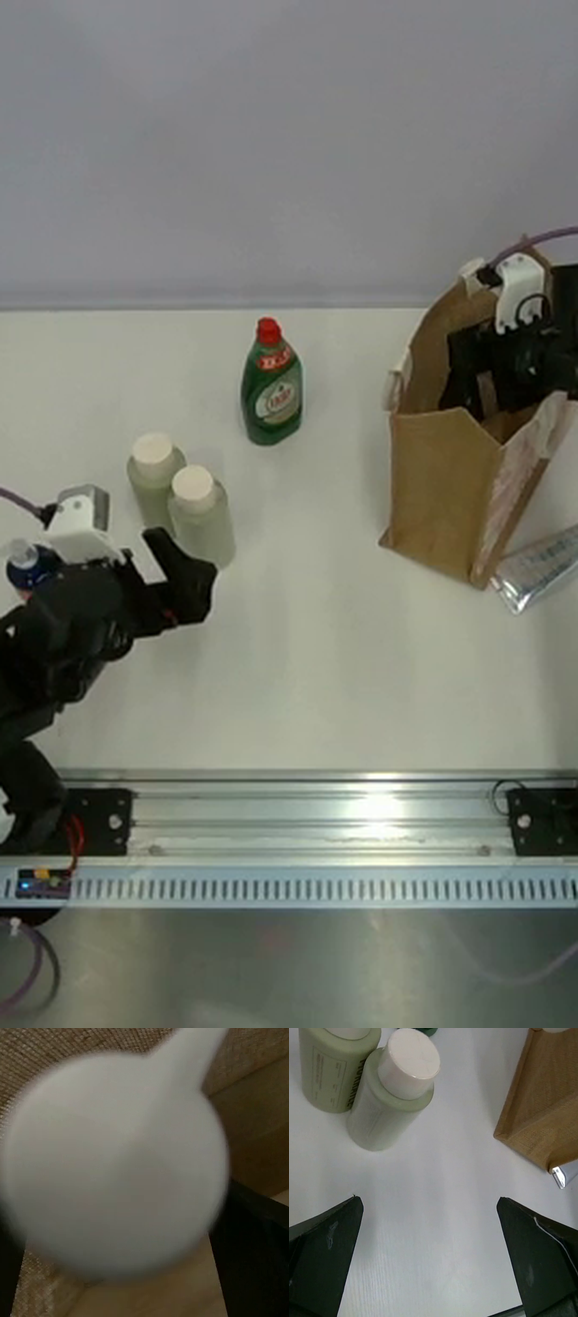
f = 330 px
Straight-line distance, gripper fingertips to the pump bottle at (112,1178) (cm)? 4.5
